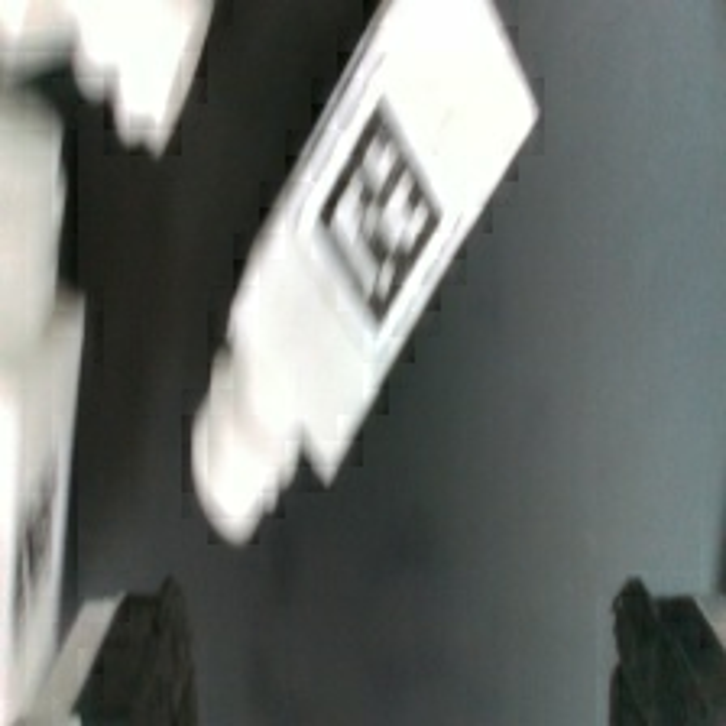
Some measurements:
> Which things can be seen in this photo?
A white piece with a square marker, other white pieces, a dark grey surface and two dark gripper fingertips.
> Tell me the distance from the viewpoint to the spot at pixel x=630, y=173.
approximately 5.5 inches
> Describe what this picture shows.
A blurry close-up from a gripper camera shows a white piece with a square black-and-white marker on a dark grey surface, with other white pieces at the left and dark gripper fingertips at the bottom.
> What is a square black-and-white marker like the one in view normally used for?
Helping a camera identify and locate an object.
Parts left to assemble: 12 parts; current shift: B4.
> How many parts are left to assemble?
12 parts.
